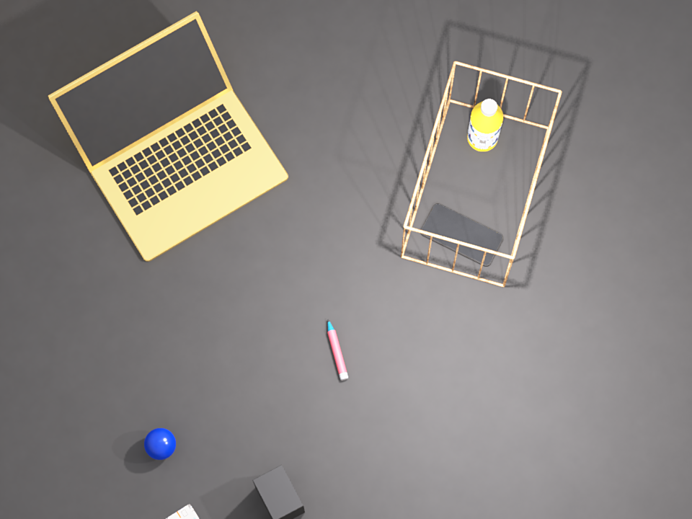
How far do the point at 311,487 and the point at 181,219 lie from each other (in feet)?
1.909

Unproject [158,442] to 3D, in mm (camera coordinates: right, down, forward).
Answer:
(-346, 338, 3050)

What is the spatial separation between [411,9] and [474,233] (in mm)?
492

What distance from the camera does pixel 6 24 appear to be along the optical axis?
131.84 inches

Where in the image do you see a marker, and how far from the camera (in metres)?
[336,352], 3.141 metres

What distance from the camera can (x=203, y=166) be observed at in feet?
10.662

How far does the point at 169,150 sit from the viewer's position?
325.8 cm

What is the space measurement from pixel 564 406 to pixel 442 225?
1.385 feet

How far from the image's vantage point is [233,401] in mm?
3131

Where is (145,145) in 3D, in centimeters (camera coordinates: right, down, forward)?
(-39.6, -22.5, 326.2)

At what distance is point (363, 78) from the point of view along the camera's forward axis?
3.313 meters

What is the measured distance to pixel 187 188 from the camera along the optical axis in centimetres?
323.7

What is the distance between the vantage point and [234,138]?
3266 mm

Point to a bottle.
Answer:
(484, 125)

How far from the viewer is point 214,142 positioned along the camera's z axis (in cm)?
326.4

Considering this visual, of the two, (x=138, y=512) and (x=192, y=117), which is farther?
(x=192, y=117)

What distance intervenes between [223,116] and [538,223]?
66.0 cm
